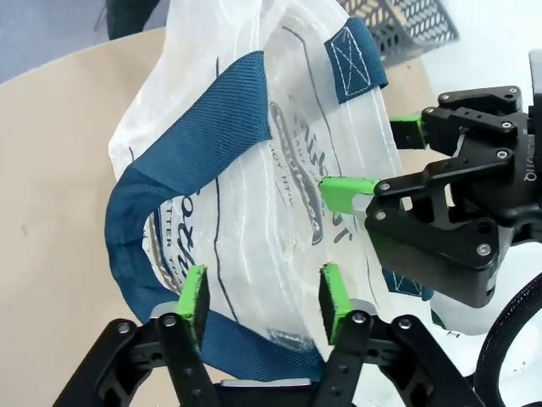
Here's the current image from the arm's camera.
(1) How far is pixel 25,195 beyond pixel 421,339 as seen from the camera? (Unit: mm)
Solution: 203
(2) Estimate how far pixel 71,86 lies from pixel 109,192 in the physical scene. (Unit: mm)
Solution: 156
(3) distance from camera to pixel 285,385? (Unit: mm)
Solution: 80
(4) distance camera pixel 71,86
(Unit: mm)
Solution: 326
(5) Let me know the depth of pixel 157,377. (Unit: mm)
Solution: 348
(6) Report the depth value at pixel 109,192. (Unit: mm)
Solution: 346
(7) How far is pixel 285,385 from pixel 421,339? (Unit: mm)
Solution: 49
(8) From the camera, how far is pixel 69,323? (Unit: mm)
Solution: 303
